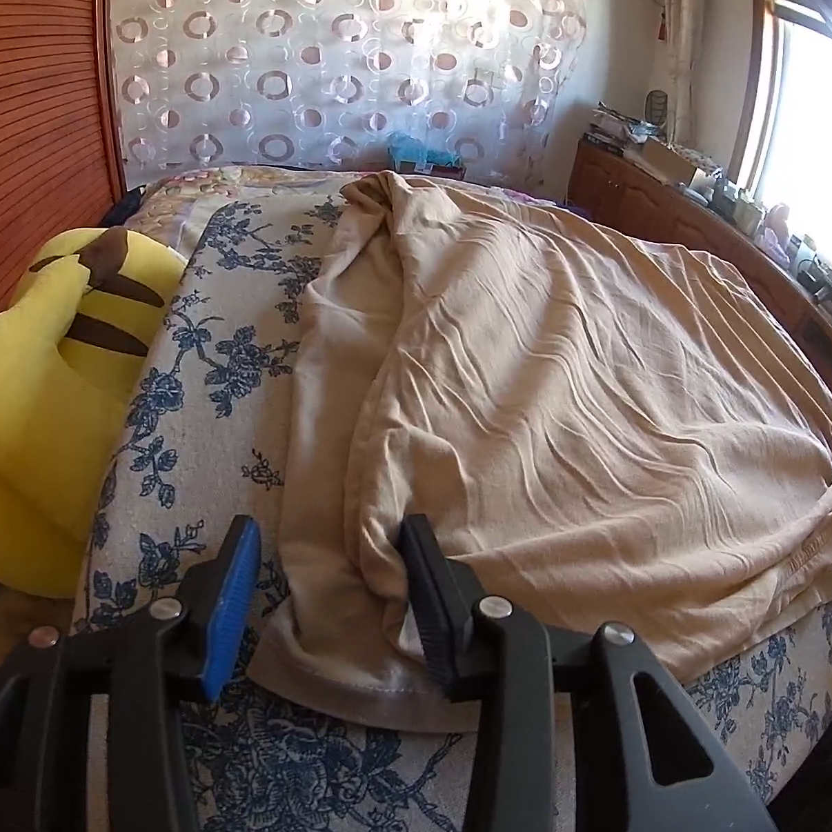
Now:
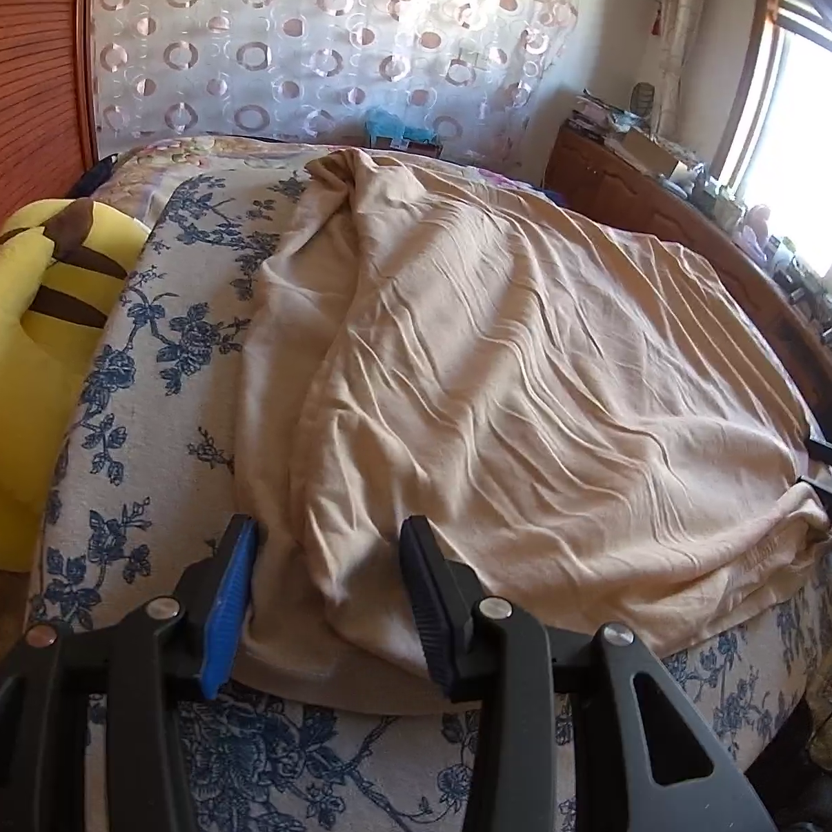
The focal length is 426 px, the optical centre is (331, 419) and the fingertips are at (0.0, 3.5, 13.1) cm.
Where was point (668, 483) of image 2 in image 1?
[717, 487]
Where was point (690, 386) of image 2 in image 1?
[729, 393]
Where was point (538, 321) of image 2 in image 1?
[581, 334]
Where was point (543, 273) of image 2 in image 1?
[581, 287]
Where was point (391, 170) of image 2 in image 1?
[425, 191]
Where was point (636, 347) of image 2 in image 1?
[674, 356]
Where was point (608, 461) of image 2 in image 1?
[656, 471]
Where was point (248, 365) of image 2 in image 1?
[300, 386]
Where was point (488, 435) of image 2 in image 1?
[545, 449]
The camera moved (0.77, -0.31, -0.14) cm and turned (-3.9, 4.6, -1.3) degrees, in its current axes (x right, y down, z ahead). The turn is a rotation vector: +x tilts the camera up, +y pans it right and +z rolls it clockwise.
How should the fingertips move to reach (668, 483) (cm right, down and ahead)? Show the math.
In image 1: (717, 487)
Lens distortion: too large to triangulate
Estimated depth ~ 13.7 cm
Right of the camera ~ 14.3 cm
Down from the camera ~ 2.7 cm
Offset = (right, down, depth) - fingertips = (14.3, 2.7, 13.7) - (0.0, 3.5, 13.1) = (14.3, -0.8, 0.6) cm
Between the fingers? no
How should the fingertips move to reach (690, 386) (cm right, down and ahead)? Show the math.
In image 1: (729, 393)
Lens distortion: too large to triangulate
Estimated depth ~ 19.8 cm
Right of the camera ~ 22.9 cm
Down from the camera ~ -2.1 cm
Offset = (right, down, depth) - fingertips = (22.9, -2.1, 19.8) - (0.0, 3.5, 13.1) = (22.9, -5.6, 6.7) cm
Between the fingers? no
